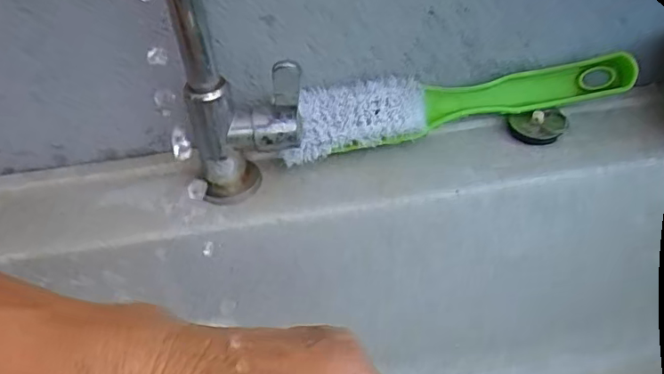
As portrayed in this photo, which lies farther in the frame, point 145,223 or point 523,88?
point 523,88

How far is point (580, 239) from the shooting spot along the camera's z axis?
397 millimetres

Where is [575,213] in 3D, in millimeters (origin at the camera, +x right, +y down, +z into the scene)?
(164, 18, 380)

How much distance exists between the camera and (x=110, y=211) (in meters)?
0.359

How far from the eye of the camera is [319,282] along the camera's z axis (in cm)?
37.2

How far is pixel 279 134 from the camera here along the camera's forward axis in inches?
13.03

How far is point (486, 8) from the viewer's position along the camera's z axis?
361 mm

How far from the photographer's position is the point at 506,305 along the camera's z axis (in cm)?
41.6

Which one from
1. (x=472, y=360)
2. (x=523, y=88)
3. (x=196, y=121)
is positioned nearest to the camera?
(x=196, y=121)

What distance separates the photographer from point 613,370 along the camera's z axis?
44.8cm

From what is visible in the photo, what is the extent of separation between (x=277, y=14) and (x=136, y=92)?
0.340 ft

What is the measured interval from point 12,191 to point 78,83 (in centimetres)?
8.8

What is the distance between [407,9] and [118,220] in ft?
0.733

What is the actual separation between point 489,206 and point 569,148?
72mm

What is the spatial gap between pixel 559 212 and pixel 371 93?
149 millimetres

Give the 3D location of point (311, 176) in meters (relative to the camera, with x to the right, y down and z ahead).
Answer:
(-0.013, -0.007, 0.372)

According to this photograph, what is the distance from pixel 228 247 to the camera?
34.7 centimetres

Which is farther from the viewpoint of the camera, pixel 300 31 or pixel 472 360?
pixel 472 360

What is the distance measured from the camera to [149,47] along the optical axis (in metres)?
0.344

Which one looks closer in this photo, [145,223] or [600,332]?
[145,223]

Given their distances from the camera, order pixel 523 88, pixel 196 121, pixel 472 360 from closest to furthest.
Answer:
pixel 196 121, pixel 523 88, pixel 472 360

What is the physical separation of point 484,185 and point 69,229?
258 millimetres

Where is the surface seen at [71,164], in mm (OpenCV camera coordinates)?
(-179, -16, 388)
